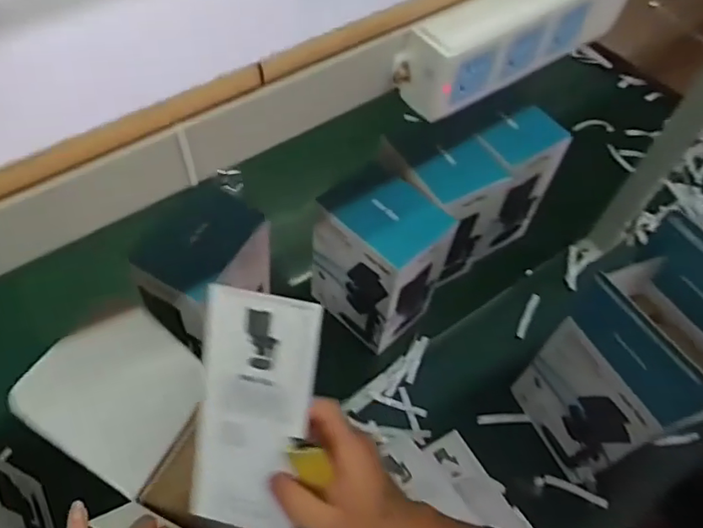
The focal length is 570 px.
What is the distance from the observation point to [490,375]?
2.895 feet

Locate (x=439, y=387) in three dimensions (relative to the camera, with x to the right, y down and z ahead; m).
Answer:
(0.130, 0.183, 0.853)

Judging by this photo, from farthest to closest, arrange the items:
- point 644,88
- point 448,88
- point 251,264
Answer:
point 644,88, point 251,264, point 448,88

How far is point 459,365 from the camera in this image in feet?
2.851

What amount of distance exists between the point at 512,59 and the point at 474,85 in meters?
0.033

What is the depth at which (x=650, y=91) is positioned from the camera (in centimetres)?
125.8

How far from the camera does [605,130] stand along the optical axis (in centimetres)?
120.8

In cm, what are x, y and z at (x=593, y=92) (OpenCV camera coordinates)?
(53.4, -37.9, 131.4)

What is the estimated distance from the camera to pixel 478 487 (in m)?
0.773

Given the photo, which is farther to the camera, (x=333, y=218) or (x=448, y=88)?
(x=333, y=218)

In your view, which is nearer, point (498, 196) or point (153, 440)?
point (153, 440)

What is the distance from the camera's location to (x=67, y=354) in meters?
0.534

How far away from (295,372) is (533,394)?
507 millimetres

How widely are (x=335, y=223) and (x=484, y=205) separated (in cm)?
22.8

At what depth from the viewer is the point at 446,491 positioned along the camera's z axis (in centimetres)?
75.5

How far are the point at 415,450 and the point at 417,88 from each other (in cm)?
55.1

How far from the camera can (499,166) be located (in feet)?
2.575

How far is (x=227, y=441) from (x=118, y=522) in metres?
0.160

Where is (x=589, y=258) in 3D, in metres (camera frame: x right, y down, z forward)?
(0.406, -0.009, 1.007)

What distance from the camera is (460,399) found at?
847 millimetres

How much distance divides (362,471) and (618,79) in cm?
118.8

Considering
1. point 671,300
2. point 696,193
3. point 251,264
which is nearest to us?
point 671,300

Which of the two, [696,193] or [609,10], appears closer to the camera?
[609,10]
